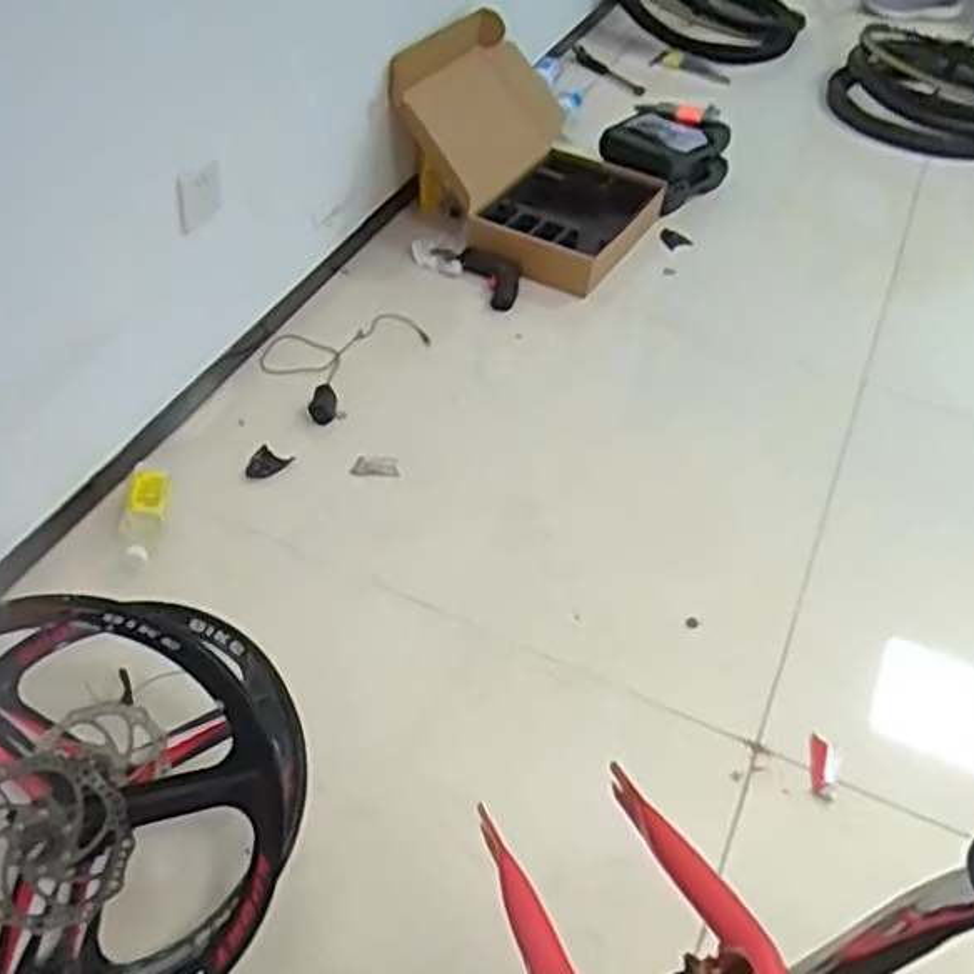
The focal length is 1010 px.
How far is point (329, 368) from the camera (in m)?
1.698
